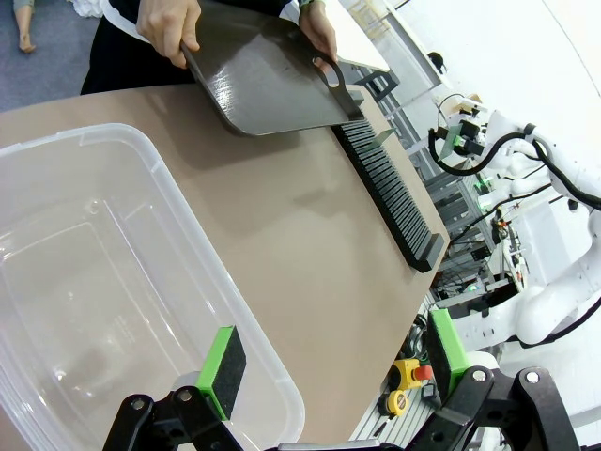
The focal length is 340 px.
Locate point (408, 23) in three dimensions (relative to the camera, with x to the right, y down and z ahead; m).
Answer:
(1.019, -1.962, 2.696)

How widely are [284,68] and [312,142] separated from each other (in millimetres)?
168

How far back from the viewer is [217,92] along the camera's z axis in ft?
1.386

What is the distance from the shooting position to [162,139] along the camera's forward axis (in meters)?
0.414

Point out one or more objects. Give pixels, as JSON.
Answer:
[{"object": "clear box", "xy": [104, 273]}]

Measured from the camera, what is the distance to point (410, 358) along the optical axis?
2.732ft

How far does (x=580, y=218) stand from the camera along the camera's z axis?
7.388 feet

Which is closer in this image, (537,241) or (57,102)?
(57,102)

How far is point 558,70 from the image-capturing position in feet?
7.124

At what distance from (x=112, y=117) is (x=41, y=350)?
283mm

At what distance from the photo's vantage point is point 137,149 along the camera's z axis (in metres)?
0.275

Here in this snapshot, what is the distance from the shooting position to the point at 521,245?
2492 millimetres

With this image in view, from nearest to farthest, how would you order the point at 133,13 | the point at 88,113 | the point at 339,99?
the point at 88,113, the point at 133,13, the point at 339,99

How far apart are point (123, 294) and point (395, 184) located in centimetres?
72.5

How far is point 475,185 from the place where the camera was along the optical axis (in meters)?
2.419

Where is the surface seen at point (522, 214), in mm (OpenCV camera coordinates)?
(1897, -135, 2478)

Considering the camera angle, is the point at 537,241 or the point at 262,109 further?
the point at 537,241

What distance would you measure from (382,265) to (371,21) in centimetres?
282.2
